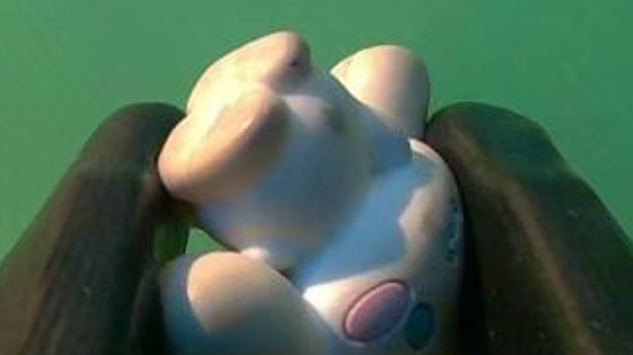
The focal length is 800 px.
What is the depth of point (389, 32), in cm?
11.0
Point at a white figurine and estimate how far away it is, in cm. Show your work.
Location: (315, 235)
Edges: (210, 234), (464, 234)
Apparent size = 464 - 210 = 254 px
Real size ≈ 2.5 cm
Depth = focal length · real size / apparent size = 800 · 2.5 / 254 = 7.9 cm
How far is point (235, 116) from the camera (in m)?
0.08
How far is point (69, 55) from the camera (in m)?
0.13
